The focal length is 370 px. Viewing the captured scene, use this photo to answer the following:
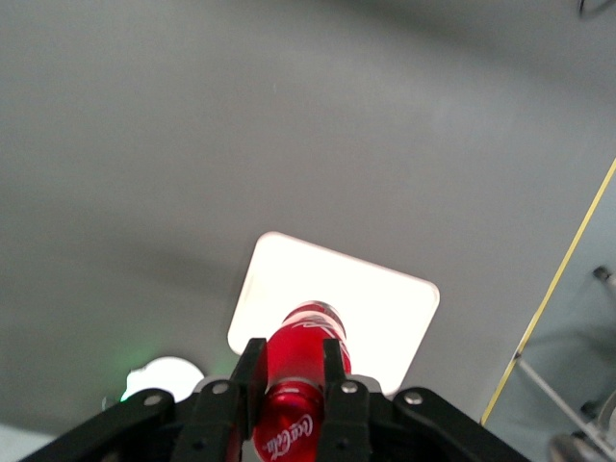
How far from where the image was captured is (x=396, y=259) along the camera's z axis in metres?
0.714

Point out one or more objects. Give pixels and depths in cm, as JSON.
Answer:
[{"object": "coke bottle", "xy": [299, 371], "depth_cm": 15.5}, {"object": "cream tray", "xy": [384, 307], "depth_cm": 73.6}]

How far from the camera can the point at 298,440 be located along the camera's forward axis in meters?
0.130

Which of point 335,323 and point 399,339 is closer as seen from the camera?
point 335,323

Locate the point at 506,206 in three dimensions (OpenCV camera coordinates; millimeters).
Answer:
(365, -47, 693)

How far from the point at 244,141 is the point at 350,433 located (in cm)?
62.0

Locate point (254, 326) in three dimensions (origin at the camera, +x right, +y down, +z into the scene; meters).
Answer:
(-0.115, 0.190, 0.739)

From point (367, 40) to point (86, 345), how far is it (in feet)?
2.587

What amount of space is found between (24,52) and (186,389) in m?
0.667

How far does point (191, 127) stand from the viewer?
2.113 feet

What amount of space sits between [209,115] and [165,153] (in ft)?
0.345

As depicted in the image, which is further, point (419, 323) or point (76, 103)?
point (419, 323)

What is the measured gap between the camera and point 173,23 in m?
0.602

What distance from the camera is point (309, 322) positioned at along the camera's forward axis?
202 millimetres

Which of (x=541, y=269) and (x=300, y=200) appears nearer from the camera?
(x=300, y=200)

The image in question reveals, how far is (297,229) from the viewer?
27.35 inches

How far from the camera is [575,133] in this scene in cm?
66.2

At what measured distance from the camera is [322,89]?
633 millimetres
